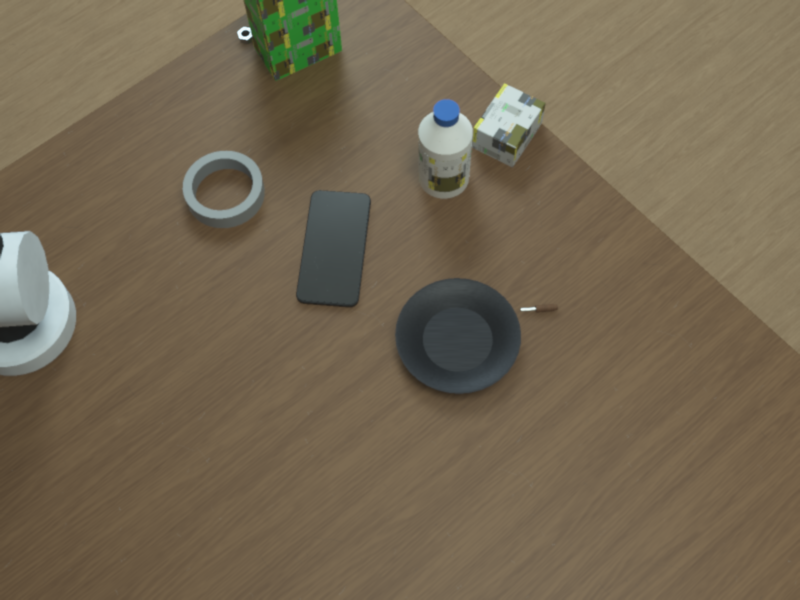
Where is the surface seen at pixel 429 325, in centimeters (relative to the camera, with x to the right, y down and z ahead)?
(3.5, 3.0, 119.1)

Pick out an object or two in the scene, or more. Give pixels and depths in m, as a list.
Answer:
- plate (458, 335): 1.185 m

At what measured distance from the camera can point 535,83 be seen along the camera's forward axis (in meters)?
2.421

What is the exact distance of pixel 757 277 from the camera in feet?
7.175

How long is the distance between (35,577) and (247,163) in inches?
21.34

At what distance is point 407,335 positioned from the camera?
1176mm

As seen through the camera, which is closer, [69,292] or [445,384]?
[445,384]

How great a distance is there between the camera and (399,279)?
1.223m

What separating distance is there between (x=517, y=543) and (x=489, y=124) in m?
0.513

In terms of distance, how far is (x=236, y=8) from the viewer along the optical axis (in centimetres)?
253.8

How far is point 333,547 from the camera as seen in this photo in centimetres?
108.5

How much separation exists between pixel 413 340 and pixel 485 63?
4.688 ft

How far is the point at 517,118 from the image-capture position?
1.267 m

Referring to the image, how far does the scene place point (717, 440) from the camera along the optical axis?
1.129 metres

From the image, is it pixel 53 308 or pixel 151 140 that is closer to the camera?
pixel 53 308

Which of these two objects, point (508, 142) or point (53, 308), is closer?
point (53, 308)

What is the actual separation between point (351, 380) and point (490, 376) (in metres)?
0.160

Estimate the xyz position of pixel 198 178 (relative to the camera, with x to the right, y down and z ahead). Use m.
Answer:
(-0.254, -0.153, 1.277)
